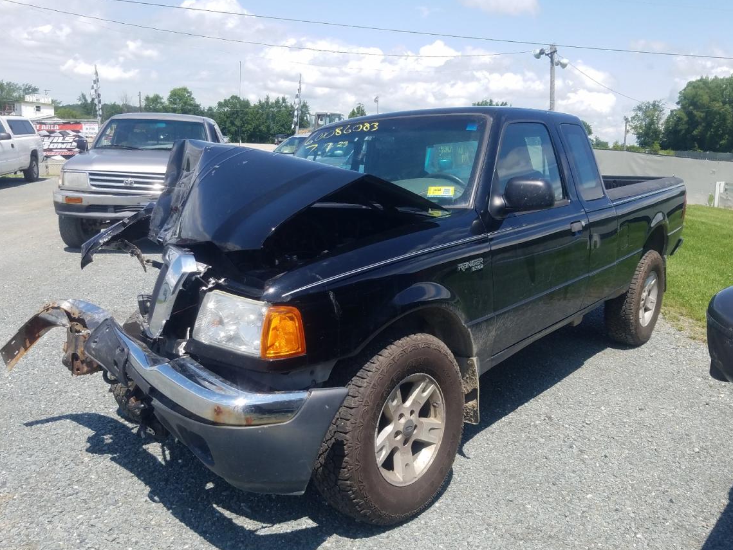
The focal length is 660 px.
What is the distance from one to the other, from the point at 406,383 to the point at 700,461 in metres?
1.89

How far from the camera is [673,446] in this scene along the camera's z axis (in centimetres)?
383

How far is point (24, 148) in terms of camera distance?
1990 centimetres

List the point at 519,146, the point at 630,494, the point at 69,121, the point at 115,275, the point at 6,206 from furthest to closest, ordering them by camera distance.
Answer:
the point at 69,121 → the point at 6,206 → the point at 115,275 → the point at 519,146 → the point at 630,494

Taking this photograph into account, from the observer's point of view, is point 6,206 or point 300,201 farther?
point 6,206

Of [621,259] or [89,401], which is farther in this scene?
[621,259]

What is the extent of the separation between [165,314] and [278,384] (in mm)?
726

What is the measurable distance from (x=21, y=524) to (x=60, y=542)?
0.25m

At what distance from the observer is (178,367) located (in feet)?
8.61

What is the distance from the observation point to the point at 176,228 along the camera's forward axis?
329 cm

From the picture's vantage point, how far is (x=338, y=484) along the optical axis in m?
2.67

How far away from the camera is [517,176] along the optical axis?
3.94 meters

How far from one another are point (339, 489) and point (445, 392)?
2.39 feet

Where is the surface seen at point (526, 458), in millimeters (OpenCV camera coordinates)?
(883, 1014, 3619)

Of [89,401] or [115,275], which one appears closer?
[89,401]

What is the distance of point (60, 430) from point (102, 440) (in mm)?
293

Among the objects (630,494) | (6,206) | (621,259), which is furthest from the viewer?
(6,206)

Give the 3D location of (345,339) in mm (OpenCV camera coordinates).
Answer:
(-85, 259, 2647)

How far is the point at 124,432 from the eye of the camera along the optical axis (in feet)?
12.3

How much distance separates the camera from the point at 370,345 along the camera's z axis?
2833 millimetres

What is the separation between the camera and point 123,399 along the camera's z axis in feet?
11.2

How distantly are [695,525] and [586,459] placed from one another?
2.27ft

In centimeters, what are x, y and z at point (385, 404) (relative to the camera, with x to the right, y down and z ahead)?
(8, 56, 286)
